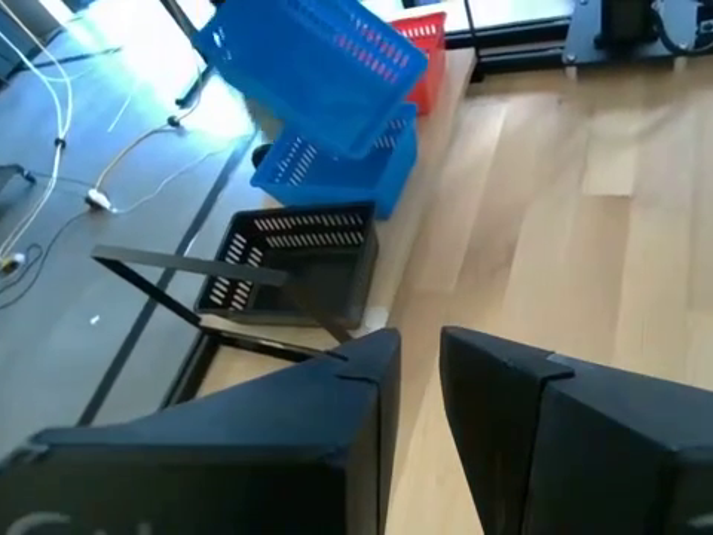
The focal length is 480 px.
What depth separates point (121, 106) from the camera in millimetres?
3183

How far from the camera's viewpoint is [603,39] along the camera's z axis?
525 millimetres

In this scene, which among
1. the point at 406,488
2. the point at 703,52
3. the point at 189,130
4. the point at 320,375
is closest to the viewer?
the point at 320,375

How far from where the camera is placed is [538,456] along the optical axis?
0.193 ft

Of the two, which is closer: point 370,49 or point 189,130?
point 370,49

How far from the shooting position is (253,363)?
49.5 cm

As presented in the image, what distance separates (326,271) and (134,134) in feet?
9.290

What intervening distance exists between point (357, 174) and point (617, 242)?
274 millimetres

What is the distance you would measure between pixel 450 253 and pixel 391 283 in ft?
0.272

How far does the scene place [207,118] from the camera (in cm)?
267.2

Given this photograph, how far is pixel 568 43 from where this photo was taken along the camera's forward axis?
54.8 cm

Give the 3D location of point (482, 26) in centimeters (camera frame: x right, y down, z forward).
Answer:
(16.6, -31.9, 62.8)

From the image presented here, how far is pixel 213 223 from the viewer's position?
2.084 metres

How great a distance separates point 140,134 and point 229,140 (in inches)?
29.76

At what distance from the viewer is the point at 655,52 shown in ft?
1.598

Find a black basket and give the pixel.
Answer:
[294,265]

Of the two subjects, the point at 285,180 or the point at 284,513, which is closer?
the point at 284,513

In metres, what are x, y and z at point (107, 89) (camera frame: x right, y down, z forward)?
(-1.757, -1.255, 3.425)

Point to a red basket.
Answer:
[431, 80]
